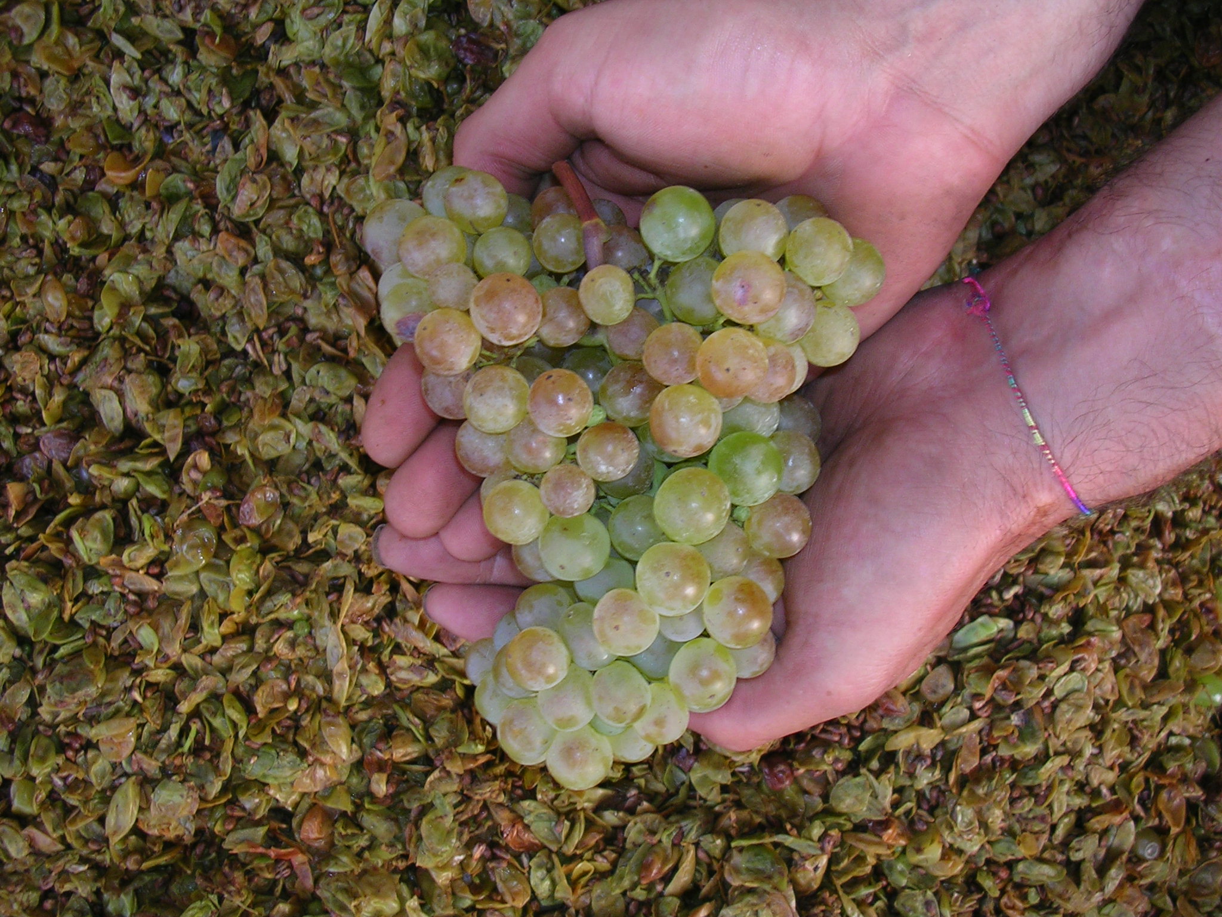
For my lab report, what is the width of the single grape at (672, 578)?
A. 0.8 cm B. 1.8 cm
B. 1.8 cm
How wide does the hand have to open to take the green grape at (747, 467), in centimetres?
1.8 cm
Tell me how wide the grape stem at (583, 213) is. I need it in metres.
0.004 m
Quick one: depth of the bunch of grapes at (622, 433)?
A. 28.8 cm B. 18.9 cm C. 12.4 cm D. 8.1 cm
A. 28.8 cm
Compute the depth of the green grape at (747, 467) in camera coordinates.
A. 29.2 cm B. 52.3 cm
A. 29.2 cm
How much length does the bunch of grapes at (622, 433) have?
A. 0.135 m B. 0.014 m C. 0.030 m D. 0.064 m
A. 0.135 m
